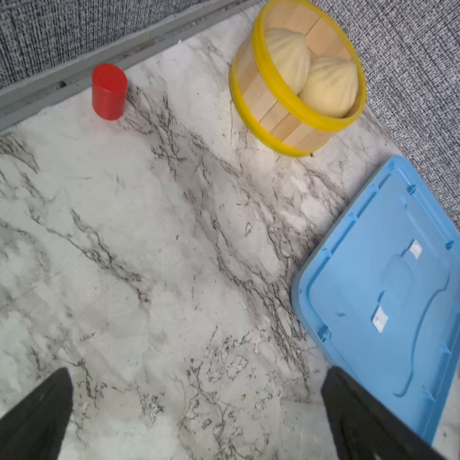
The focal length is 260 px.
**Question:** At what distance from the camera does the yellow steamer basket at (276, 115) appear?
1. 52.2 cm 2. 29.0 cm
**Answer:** 2.

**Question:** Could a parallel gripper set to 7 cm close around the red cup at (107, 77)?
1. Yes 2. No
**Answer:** 1.

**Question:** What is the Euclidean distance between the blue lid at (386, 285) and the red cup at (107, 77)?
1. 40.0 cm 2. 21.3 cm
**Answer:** 1.

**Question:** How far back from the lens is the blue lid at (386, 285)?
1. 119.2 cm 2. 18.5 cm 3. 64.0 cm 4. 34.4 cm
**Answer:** 4.

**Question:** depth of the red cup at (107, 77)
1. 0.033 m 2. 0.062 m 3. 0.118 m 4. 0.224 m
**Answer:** 4.

